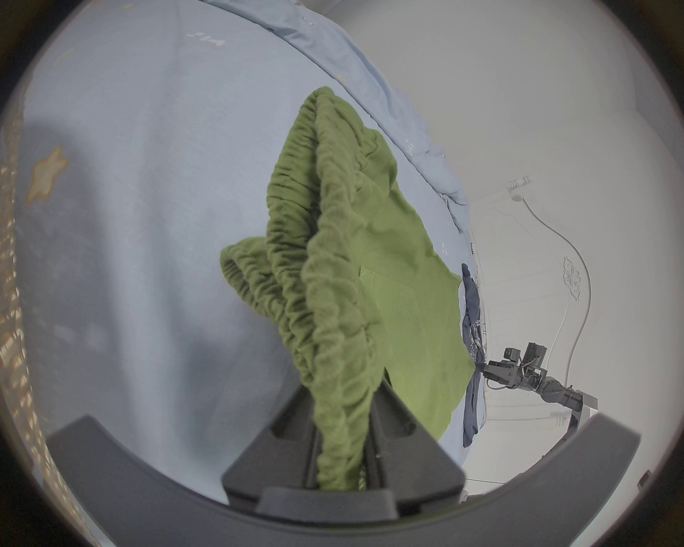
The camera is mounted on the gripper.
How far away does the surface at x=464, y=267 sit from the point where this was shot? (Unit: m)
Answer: Approx. 0.618 metres
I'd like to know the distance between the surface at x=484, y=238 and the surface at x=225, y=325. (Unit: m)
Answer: Approx. 1.335 metres
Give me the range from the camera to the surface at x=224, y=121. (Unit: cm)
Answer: Approx. 10.1 centimetres
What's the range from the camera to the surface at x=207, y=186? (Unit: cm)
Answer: Approx. 9.0 centimetres
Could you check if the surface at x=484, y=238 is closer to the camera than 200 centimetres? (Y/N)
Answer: Y
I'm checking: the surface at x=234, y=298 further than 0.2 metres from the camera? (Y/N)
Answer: N
